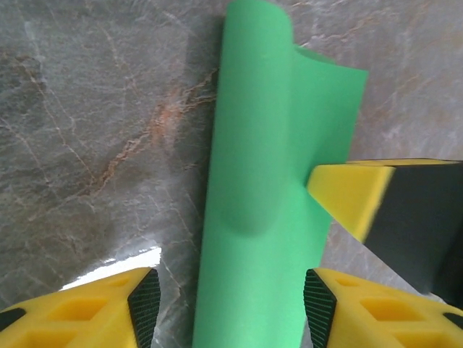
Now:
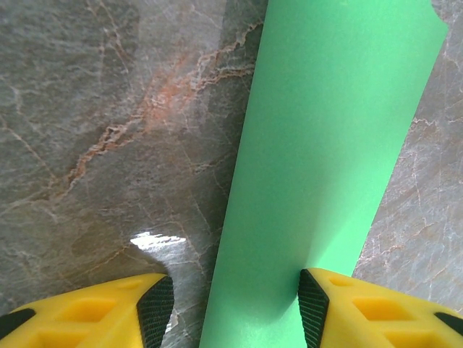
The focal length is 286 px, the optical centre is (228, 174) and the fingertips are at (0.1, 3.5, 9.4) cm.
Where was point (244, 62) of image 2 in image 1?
[211, 92]
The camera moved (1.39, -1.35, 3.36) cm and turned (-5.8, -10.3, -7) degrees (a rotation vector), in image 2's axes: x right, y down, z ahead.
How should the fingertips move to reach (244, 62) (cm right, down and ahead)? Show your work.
Match in image 1: (211, 92)
Lens distortion: small
Without the rotation = (211, 92) rotated by (5.8, 10.3, 7) degrees = (275, 60)
Disparity in x = 275 − 244 = 31 px
Pixels from centre = 275 − 228 = 47 px
Depth = (focal length × move right − pixels from centre × move ahead) ÷ disparity = (286 × 1.39 − 47 × 3.36) ÷ 31 = (397.54 − 157.92) ÷ 31 = 239.62 ÷ 31 = 7.7 cm
Right of the camera = (x − centre x) × depth ÷ focal length = (244 − 228) × 7.7 ÷ 286 = 0.4 cm
Down from the camera = (y − centre y) × depth ÷ focal length = (62 − 174) × 7.7 ÷ 286 = -3.0 cm
Offset = (right, down, depth) − fingertips = (0.4, -3.0, 7.7) − (0.1, 3.5, 9.4) = (0.3, -6.5, -1.7) cm
Would the fingertips close on that exact spot? no
